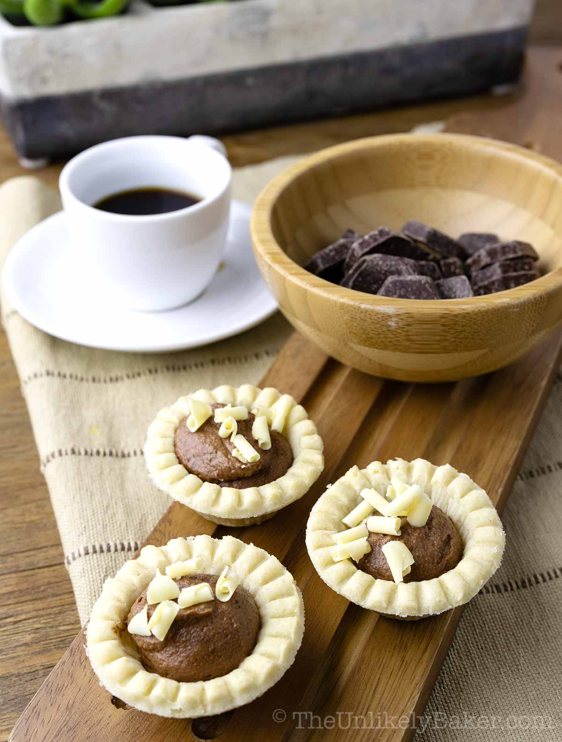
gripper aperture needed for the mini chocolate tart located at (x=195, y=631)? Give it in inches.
2.5 inches.
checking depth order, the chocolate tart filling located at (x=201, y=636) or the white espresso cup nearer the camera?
The chocolate tart filling.
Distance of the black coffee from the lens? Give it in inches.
20.8 inches.
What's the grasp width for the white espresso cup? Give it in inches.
2.6 inches.
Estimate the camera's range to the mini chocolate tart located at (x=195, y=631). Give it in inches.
13.9 inches.
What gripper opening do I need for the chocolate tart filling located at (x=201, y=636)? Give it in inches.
1.5 inches.
